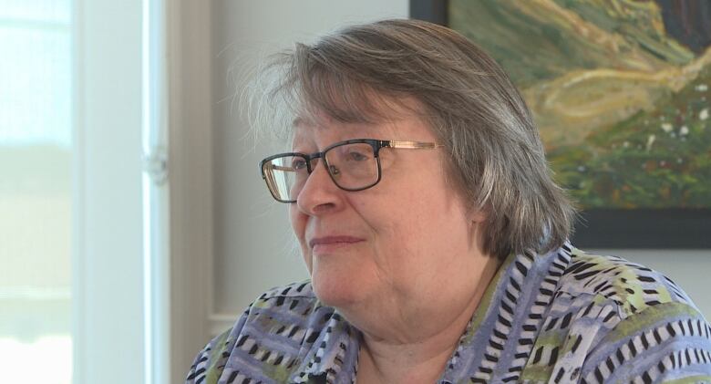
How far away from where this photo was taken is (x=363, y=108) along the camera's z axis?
138 cm

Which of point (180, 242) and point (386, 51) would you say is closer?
point (386, 51)

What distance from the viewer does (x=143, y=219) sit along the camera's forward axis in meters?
2.44

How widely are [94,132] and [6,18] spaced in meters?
0.37

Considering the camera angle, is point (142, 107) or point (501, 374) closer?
point (501, 374)

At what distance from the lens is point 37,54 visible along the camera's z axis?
2.22 m

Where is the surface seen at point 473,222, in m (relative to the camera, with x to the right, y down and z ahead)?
(0.19, 0.05, 1.45)

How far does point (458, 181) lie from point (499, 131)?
3.9 inches

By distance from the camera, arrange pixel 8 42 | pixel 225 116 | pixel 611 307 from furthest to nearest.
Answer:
pixel 225 116 → pixel 8 42 → pixel 611 307

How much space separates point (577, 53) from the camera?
2260 millimetres

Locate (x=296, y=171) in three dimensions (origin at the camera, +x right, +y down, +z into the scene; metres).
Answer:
(-0.09, -0.03, 1.48)

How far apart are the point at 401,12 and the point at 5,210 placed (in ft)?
3.62

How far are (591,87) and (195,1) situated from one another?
3.54 ft

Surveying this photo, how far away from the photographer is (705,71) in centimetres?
217

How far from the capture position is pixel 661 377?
1.21m

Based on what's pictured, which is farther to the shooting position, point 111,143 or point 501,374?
point 111,143

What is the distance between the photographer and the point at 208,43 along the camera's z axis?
8.35 ft

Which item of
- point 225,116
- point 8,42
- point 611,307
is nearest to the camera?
point 611,307

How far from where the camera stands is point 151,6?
7.94 ft

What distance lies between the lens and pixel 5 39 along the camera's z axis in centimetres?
214

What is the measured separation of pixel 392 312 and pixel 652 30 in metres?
1.18

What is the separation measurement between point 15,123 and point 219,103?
60 centimetres

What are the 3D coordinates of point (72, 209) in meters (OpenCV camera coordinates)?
(-0.72, 0.04, 2.33)
